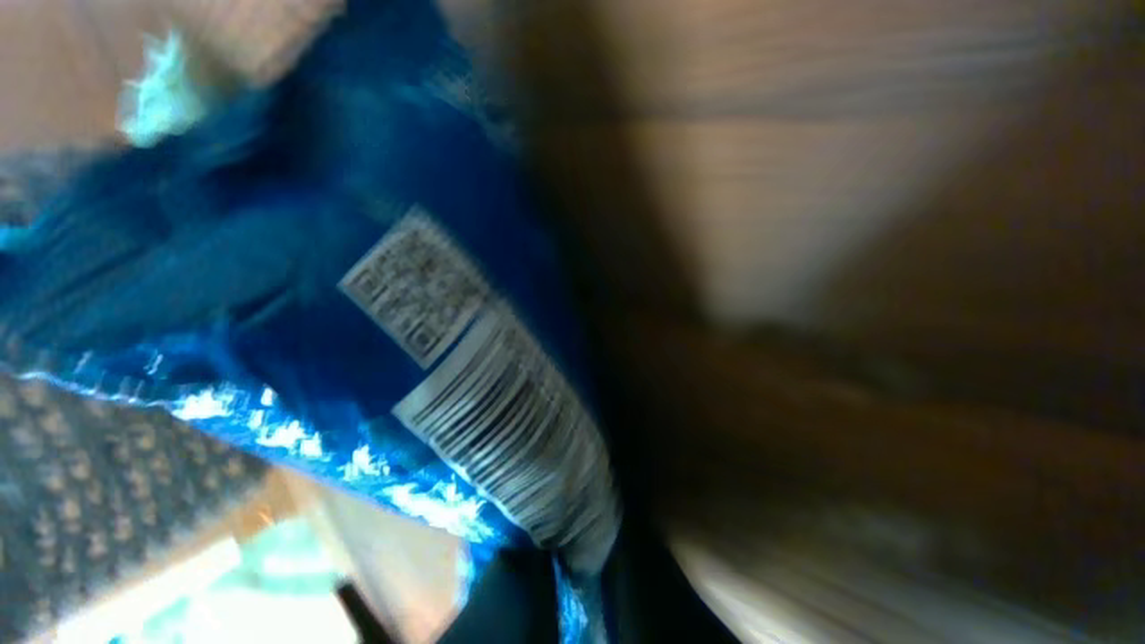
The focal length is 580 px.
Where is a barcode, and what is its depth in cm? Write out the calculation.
Location: (494, 410)
Endpoints: (488, 496), (579, 400)
Span in the image = √((579 - 488)² + (496 - 400)²) = 132 px
Actual span ≈ 1.6 cm
Depth = focal length × actual span / span in the image = 580 × 1.6 / 132 = 7.0 cm
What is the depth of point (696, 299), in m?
0.066
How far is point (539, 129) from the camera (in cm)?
7.5
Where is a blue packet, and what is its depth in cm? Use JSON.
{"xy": [360, 319], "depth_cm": 6.4}
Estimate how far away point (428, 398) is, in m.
0.063
